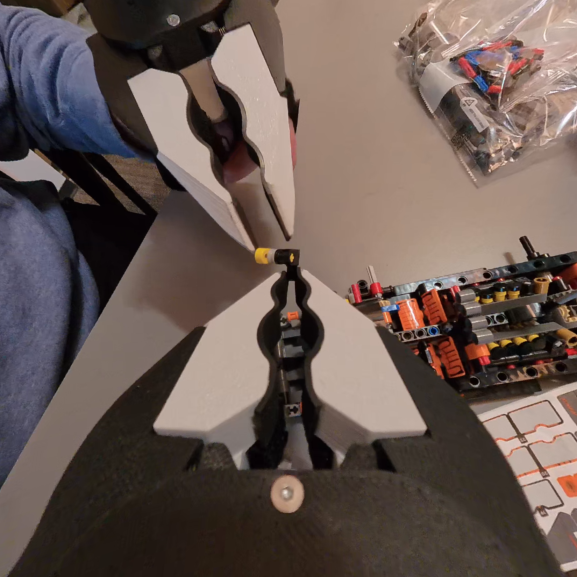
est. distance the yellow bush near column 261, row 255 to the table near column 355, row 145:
22.1 centimeters
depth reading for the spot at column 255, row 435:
7.1 centimeters
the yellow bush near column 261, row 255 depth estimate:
13.7 centimeters
